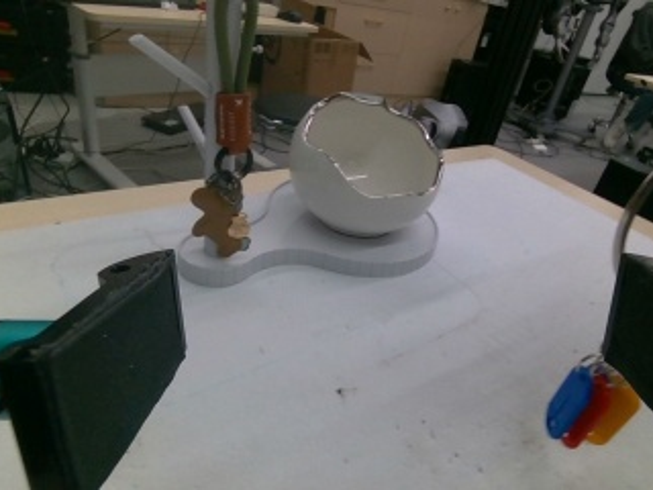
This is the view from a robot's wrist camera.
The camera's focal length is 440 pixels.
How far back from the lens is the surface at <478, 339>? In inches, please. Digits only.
12.8
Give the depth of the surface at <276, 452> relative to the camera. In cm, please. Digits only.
23.1
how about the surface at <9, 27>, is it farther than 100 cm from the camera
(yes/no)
yes
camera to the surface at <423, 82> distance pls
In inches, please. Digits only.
128.5
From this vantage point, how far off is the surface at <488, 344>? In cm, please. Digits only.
32.5
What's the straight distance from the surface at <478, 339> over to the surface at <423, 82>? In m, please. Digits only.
3.263
